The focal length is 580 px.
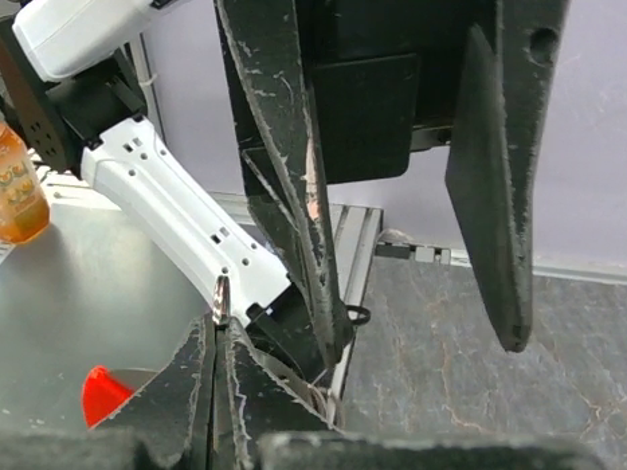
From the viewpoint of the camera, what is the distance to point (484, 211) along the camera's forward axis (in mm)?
176

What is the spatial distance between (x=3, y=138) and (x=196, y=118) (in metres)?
0.24

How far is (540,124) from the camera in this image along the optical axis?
165mm

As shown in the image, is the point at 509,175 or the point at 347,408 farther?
the point at 347,408

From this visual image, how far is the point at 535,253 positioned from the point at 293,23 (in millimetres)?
658

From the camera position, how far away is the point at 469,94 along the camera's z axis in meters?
0.18

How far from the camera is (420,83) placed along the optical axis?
0.19 meters

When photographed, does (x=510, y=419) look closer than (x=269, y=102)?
No

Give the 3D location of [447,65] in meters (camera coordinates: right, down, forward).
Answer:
(0.040, -0.052, 0.190)

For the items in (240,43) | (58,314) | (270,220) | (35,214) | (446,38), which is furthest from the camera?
(35,214)

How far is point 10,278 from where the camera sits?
0.68 meters

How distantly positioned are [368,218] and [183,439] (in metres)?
0.69

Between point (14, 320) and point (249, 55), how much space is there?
591 millimetres

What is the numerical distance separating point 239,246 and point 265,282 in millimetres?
36

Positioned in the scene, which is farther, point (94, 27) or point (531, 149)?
point (94, 27)

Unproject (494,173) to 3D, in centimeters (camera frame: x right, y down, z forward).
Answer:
(4.8, -1.6, 16.7)

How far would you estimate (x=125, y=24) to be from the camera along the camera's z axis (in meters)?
0.34

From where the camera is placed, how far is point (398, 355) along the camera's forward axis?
23.24 inches

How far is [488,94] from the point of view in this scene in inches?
6.51

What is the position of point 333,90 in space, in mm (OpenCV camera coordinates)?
(6, -45, 187)

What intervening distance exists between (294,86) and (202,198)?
1.049 feet

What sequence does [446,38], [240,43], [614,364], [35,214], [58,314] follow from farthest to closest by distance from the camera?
[35,214] → [58,314] → [614,364] → [446,38] → [240,43]

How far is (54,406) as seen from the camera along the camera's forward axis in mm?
538
